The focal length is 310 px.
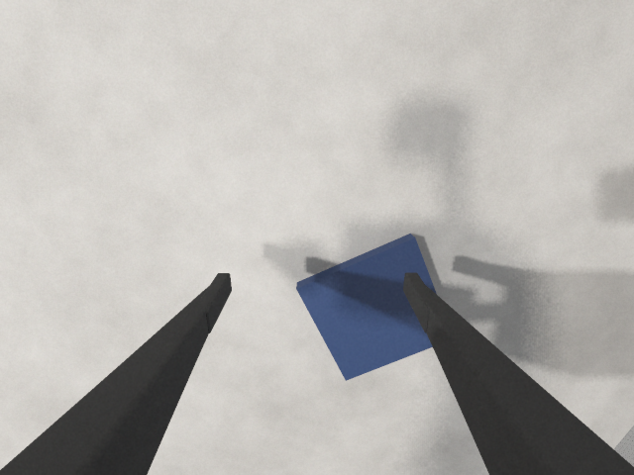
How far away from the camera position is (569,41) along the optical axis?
158mm

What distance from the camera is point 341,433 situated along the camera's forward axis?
235 millimetres

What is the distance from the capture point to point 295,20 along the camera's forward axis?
0.152 metres

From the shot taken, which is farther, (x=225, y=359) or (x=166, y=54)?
(x=225, y=359)

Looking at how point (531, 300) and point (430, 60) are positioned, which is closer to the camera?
point (430, 60)

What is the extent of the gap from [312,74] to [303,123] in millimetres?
24

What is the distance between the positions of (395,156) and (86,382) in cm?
25.1

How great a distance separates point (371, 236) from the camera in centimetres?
18.8

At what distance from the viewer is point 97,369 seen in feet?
0.694

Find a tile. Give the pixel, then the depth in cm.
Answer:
[369, 307], 19.2 cm

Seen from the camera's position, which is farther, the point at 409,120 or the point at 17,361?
the point at 17,361

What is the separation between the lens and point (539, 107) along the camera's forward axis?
0.550 feet

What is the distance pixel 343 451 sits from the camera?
241mm

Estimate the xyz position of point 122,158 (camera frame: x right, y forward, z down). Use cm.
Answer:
(-10.5, 17.0, -4.3)

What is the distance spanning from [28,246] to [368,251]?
0.657 ft

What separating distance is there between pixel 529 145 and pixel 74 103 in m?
0.243

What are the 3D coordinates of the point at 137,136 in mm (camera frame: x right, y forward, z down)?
(-95, 167, -54)

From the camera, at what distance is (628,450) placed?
1.188 metres
